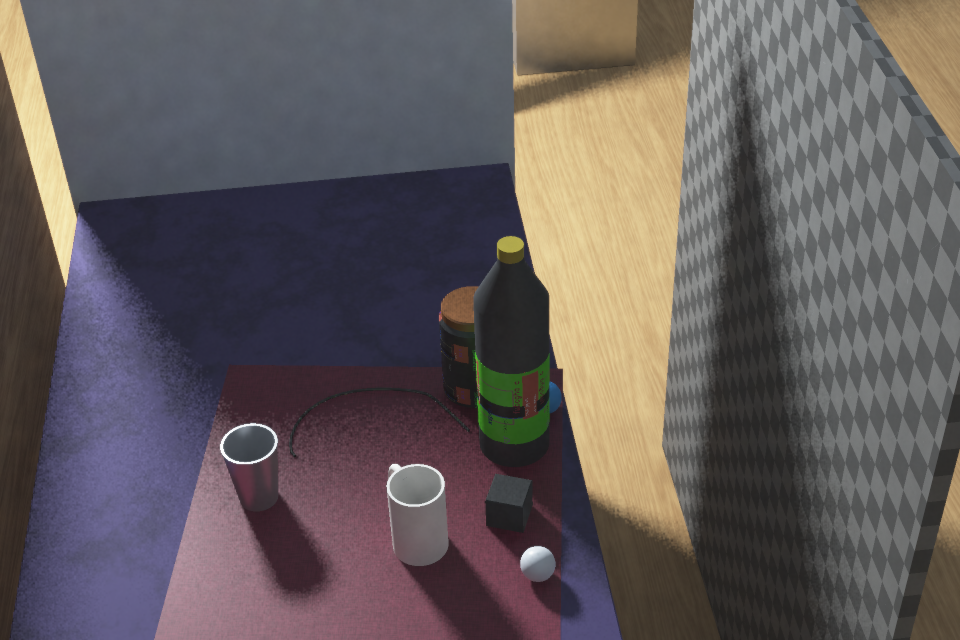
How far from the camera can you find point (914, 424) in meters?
1.43

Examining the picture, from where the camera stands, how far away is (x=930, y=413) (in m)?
1.39

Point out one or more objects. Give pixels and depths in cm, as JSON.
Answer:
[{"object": "cube", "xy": [509, 503], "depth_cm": 166.6}, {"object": "bottle", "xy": [512, 359], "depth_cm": 165.8}]

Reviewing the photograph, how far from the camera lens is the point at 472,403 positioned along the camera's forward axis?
1842 mm

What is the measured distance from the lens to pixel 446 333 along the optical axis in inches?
70.27

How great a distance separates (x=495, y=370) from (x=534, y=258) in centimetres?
156.7

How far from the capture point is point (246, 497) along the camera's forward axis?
1.71 m

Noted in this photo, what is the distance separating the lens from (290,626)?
1.60 meters

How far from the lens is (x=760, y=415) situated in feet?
6.61

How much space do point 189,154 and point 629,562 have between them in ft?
3.42

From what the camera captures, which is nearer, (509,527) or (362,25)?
(509,527)

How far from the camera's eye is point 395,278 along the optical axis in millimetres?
2065

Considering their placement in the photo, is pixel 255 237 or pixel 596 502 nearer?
pixel 255 237

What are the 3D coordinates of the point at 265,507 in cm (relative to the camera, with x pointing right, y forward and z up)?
(-25.7, 172.8, -22.5)

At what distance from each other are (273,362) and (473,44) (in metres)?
0.57

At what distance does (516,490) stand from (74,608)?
0.52 meters

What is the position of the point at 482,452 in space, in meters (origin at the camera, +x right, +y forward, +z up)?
(0.003, 1.793, -0.165)
